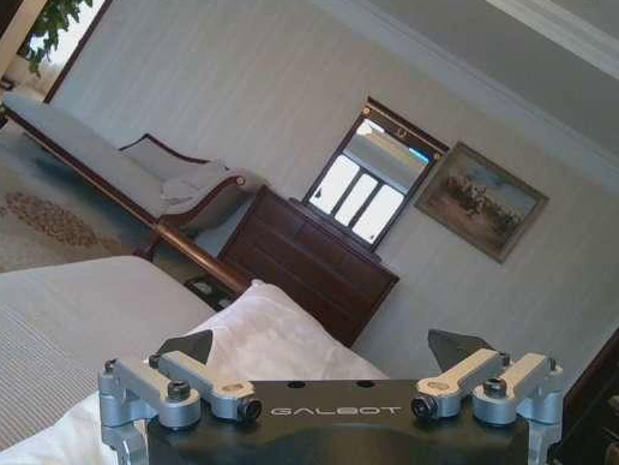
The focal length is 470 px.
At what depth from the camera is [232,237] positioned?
11.229ft

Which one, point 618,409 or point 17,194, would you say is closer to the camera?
point 618,409

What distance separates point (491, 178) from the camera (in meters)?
3.664

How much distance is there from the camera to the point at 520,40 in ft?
9.439

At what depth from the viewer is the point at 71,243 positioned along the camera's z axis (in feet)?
8.752

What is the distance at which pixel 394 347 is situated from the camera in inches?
148.15

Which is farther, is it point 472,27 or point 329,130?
point 329,130

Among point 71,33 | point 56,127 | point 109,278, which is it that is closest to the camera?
point 109,278

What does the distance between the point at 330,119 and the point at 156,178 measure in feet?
4.798

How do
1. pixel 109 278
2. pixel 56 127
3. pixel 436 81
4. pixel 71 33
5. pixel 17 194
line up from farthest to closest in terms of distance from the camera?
pixel 71 33, pixel 436 81, pixel 56 127, pixel 17 194, pixel 109 278

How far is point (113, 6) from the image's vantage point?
13.074 feet

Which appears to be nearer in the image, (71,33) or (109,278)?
(109,278)

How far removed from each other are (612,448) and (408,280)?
168.4 cm

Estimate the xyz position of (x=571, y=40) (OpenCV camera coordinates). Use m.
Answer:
(1.454, -1.067, 2.648)

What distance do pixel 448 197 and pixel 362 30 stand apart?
1482 millimetres

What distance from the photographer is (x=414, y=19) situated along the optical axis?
11.271ft

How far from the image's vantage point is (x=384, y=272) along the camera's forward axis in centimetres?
330.3

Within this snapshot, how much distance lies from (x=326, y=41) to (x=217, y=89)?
3.182 ft

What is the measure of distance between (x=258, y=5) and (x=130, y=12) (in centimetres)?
111.8

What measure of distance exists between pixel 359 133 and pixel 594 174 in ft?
5.851

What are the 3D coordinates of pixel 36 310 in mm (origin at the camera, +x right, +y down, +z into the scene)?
(-637, 182, 1082)

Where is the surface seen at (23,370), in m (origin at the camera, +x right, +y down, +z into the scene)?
(-0.543, 0.262, 0.878)

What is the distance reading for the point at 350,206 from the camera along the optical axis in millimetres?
3776
